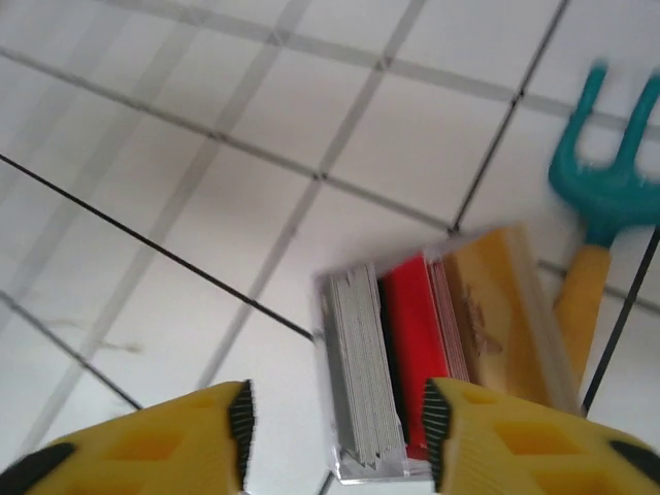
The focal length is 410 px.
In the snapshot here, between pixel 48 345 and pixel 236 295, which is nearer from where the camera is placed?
pixel 236 295

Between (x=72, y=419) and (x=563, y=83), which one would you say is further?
(x=72, y=419)

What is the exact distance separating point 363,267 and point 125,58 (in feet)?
1.137

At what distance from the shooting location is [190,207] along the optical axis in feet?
1.039

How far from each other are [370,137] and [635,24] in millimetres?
182

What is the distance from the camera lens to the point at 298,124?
1.020 ft

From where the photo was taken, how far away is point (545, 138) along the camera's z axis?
0.254 metres

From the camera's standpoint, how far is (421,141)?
10.93 inches

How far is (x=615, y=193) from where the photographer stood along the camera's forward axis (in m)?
0.225

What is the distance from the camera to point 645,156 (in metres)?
0.234

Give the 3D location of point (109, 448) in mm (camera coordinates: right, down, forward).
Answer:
(-36, 32, 66)

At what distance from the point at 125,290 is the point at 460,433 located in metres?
0.297

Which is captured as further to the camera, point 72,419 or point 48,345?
point 48,345

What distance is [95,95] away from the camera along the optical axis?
0.388 m

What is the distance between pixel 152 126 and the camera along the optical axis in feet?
1.163

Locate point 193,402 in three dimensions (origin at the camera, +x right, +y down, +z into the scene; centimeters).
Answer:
(-2.6, 2.9, 7.9)

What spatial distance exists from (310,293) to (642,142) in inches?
8.59
